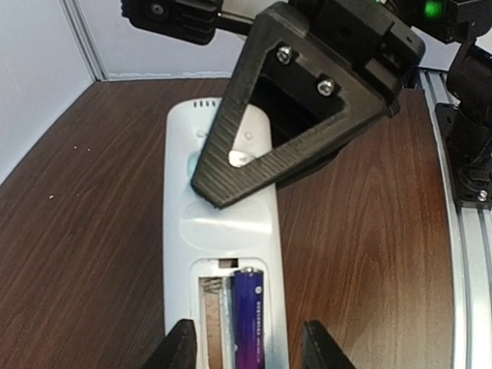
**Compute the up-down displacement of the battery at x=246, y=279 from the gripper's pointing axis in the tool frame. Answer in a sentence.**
Seen from the wrist camera, the battery sits off the gripper axis vertically, at 1 centimeter up.

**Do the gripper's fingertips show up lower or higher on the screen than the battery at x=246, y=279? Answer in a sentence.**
In the shot, the gripper's fingertips appear lower than the battery at x=246, y=279.

